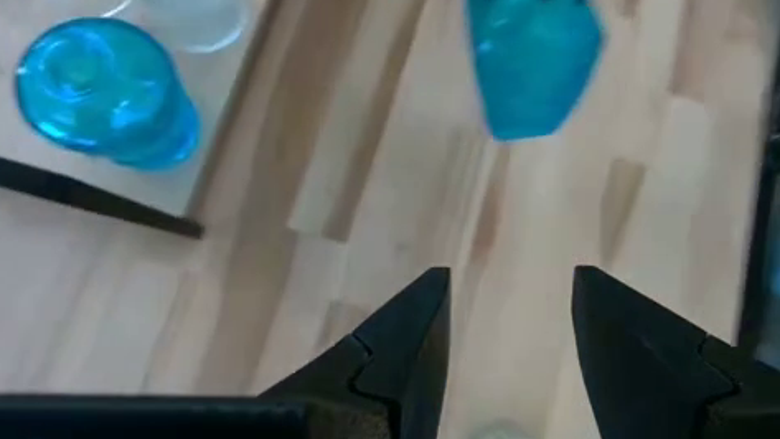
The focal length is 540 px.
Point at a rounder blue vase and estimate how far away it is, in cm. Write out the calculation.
Location: (106, 104)
Opposite edges: (92, 154), (131, 24)
Apparent size = √((131 - 92)² + (154 - 24)²) = 136 px
Real size ≈ 6.7 cm
Distance = focal length · real size / apparent size = 540 · 6.7 / 136 = 26.6 cm
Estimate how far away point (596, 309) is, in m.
0.090
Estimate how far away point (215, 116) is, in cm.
34.4
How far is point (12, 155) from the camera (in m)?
0.318
